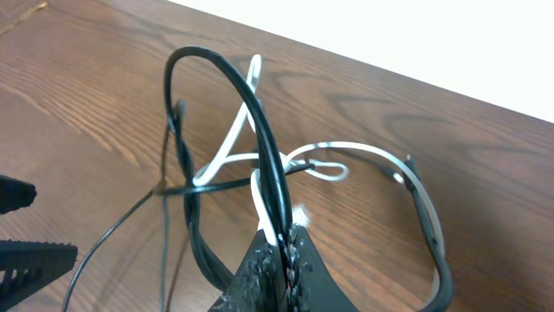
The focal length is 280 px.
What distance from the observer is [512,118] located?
0.418 m

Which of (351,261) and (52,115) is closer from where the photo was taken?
(351,261)

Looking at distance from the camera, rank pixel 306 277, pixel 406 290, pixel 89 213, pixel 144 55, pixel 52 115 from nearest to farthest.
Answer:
pixel 306 277
pixel 406 290
pixel 89 213
pixel 52 115
pixel 144 55

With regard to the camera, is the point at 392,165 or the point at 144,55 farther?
the point at 144,55

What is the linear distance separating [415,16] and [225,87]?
30.9 centimetres

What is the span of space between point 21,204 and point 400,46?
0.489 m

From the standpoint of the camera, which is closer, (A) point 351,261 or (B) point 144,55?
(A) point 351,261

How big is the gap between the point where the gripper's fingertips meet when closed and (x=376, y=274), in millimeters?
282

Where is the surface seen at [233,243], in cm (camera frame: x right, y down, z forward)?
(-5.2, 11.2, 35.6)

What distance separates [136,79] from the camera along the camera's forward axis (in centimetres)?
51.1

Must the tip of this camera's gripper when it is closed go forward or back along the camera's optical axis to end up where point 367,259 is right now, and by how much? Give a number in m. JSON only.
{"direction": "forward", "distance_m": 0.241}

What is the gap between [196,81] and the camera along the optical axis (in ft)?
1.631

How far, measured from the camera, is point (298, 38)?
1.741 ft

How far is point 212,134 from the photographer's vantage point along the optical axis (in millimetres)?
439

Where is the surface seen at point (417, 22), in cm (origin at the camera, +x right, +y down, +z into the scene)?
(20.5, -18.8, 39.8)

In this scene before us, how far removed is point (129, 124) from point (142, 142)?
0.048m

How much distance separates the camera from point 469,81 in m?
0.425

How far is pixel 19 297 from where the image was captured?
0.436 ft

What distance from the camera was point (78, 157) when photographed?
1.428 ft

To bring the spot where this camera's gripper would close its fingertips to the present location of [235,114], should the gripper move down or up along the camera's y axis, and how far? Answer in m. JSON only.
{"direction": "up", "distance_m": 0.099}

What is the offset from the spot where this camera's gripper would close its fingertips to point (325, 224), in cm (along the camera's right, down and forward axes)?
(6.5, 5.4, 26.6)

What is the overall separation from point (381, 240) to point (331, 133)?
16.5 centimetres

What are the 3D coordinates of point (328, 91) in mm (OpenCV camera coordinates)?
(90, -105, 466)

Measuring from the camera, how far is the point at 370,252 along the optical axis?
1.114ft

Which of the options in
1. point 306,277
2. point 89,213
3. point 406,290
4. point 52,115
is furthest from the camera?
point 52,115

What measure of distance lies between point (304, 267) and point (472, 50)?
453 millimetres

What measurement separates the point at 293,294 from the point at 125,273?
0.361m
